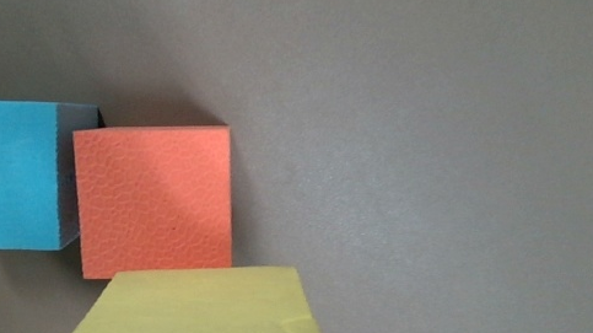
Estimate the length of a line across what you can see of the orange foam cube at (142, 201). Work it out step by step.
Real size ≈ 5.9 cm
Edges: (77, 205), (230, 196)
Size in pixels = √((230 - 77)² + (205 - 196)²) = 153 px
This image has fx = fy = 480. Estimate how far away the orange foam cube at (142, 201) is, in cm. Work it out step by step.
Depth = focal length × real size / size in pixels = 480 × 5.9 / 153 = 18.5 cm
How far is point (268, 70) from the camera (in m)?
0.23
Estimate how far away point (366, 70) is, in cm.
23.6
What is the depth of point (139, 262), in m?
0.19
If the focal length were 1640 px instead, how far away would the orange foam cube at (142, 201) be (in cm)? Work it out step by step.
Depth = focal length × real size / size in pixels = 1640 × 5.9 / 153 = 63.2 cm
